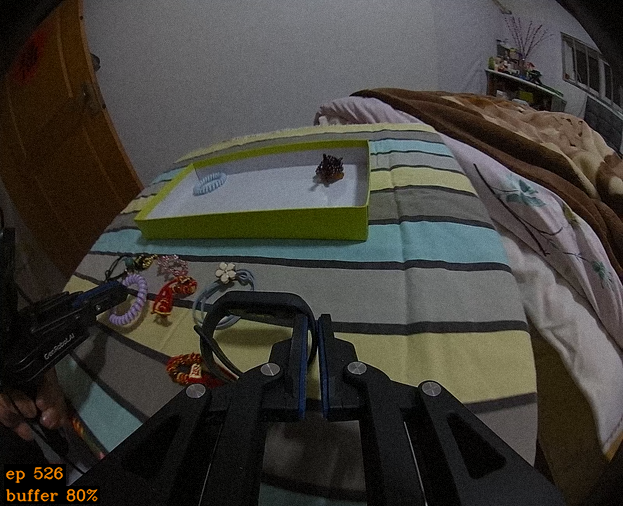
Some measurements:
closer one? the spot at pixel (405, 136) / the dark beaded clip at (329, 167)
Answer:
the dark beaded clip at (329, 167)
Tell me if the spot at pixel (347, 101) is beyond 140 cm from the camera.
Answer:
no
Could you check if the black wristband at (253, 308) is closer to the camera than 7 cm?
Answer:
no
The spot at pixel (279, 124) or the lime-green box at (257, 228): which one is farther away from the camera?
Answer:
the spot at pixel (279, 124)
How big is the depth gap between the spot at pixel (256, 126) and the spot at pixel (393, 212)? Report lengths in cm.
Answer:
97.7 cm
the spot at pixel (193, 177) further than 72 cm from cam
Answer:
no
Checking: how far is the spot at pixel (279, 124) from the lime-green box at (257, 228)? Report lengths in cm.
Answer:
127.5 cm
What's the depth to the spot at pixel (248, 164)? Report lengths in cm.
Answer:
32.3 cm
